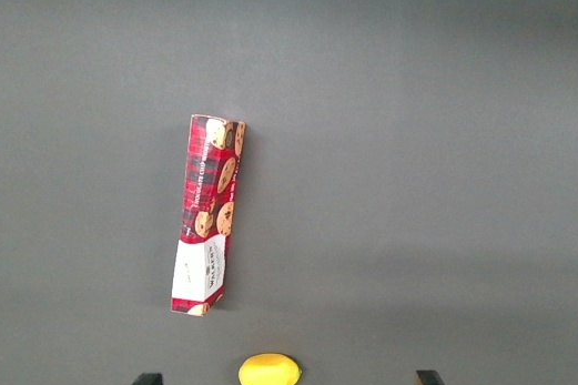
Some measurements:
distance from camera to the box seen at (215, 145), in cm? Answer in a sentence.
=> From the lens, the box seen at (215, 145) is about 47.1 cm away.
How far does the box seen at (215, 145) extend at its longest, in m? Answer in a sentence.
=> Physically, the box seen at (215, 145) is about 0.229 m in length.
